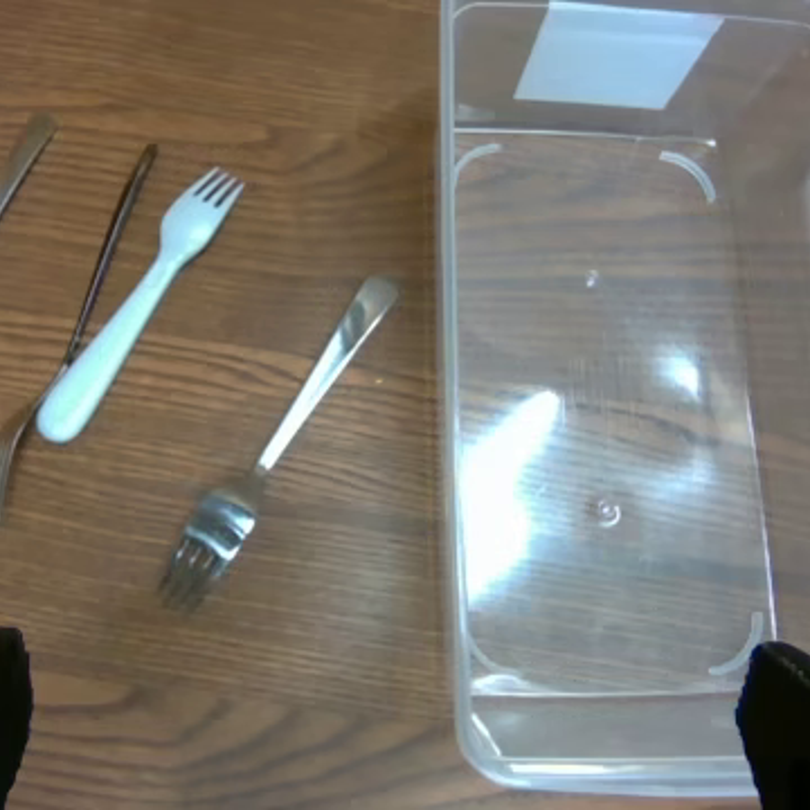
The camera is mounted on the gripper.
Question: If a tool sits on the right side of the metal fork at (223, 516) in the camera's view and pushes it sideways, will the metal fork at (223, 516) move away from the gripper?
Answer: yes

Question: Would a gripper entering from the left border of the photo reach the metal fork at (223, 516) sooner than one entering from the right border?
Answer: yes

